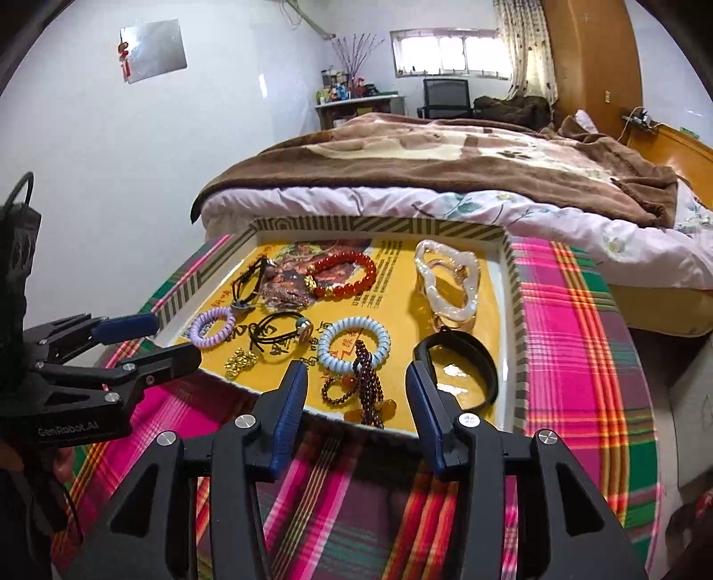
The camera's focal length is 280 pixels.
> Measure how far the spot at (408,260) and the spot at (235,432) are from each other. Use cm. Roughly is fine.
25 centimeters
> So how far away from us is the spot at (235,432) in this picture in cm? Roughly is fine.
7 centimeters
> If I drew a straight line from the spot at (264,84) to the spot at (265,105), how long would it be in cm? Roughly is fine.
18 centimeters
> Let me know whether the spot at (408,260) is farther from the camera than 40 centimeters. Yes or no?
No
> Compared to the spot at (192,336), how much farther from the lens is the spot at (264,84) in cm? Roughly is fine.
125 centimeters
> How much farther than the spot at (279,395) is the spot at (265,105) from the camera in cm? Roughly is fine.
148 centimeters
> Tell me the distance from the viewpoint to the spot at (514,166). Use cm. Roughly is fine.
67 centimeters
